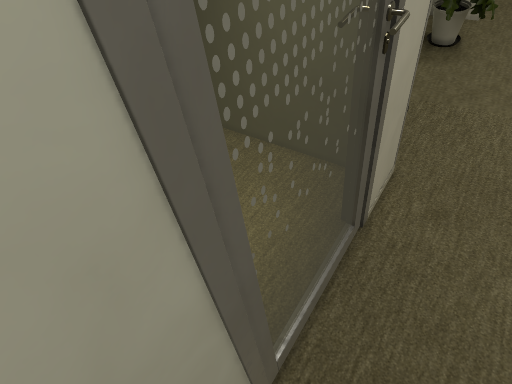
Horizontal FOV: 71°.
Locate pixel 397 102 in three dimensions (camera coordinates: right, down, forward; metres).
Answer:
(0.601, -0.380, 1.520)

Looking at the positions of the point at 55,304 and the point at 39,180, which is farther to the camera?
the point at 55,304

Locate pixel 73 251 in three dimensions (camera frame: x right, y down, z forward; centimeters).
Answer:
(-19.2, 6.3, 37.8)

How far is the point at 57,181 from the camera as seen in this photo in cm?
33.5

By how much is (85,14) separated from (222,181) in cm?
32.7

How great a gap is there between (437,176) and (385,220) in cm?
44.5

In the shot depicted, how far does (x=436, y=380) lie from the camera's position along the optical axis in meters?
1.32

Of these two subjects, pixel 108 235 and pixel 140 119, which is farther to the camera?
pixel 108 235

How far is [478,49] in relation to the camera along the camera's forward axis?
282.4 centimetres

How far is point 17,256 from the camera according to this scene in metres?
0.33

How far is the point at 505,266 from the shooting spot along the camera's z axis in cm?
158.4

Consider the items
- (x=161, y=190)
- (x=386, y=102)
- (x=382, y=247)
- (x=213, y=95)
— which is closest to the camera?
(x=161, y=190)

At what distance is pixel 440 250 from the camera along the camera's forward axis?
1675mm

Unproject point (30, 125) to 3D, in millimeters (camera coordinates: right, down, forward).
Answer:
(-187, -55, 298)

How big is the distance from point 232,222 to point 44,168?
38.1cm

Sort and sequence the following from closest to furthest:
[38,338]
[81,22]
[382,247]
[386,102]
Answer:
[81,22]
[38,338]
[386,102]
[382,247]

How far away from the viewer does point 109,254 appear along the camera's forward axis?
1.386 ft

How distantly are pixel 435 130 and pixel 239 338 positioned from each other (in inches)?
76.75

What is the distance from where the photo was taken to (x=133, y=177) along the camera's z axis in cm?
41.3

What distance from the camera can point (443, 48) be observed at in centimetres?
289.7

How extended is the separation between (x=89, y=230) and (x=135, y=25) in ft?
0.70

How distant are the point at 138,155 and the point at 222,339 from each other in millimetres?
541

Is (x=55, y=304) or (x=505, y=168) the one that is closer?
(x=55, y=304)
